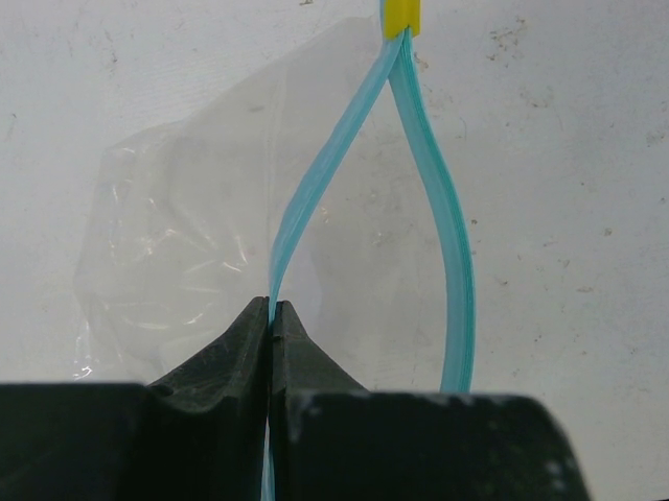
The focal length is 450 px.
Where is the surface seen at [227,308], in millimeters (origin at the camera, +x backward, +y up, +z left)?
(-339, -44, 82)

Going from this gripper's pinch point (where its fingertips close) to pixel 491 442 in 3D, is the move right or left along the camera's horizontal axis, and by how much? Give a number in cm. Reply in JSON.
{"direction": "right", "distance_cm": 3.1}

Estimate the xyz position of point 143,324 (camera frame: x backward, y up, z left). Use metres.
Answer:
(-0.339, -0.058, 0.149)

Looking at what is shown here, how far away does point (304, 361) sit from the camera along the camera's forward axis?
0.091 metres

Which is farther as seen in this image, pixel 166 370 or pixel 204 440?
pixel 166 370

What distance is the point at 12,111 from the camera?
347mm

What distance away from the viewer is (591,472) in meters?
0.339

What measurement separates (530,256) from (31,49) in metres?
0.427

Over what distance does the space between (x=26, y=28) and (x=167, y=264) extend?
232mm

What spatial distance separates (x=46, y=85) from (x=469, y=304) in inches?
14.85

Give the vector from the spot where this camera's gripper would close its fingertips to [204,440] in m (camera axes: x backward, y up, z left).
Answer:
(0.103, -0.001, -0.007)

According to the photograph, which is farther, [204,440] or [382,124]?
[382,124]

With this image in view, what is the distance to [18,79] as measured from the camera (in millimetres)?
348

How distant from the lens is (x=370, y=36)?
1.145 feet

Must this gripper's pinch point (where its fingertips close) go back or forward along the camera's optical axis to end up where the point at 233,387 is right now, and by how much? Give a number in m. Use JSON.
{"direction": "back", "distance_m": 0.072}

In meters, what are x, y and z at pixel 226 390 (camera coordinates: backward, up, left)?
(-0.073, -0.023, 0.018)

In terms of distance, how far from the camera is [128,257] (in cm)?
34.2

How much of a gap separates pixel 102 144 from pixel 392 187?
232 mm

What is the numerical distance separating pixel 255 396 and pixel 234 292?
24.9cm

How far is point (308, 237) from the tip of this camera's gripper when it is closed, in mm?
198

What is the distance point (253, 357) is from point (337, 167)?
0.861 feet

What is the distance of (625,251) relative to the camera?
34.4 cm

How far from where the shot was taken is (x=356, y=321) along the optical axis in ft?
1.124

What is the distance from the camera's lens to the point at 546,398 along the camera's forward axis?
0.341m
